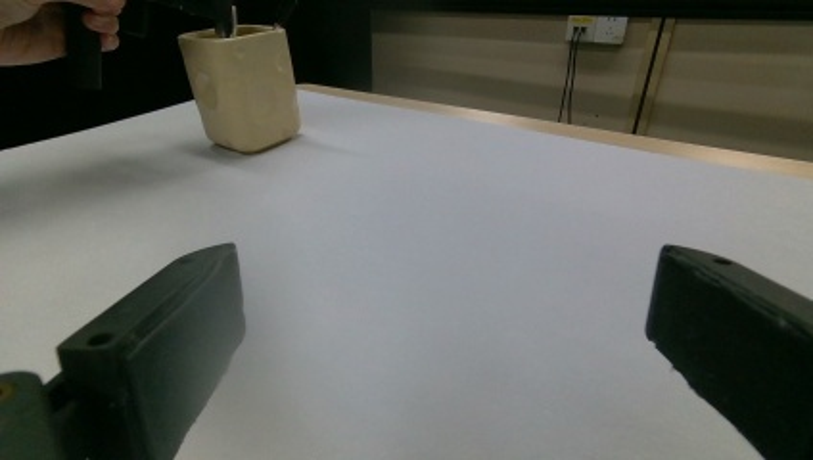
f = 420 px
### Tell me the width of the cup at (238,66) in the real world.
9.9 centimetres

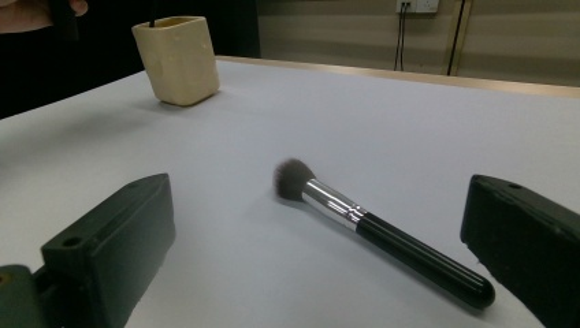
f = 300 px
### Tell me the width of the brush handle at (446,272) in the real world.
1.5 centimetres

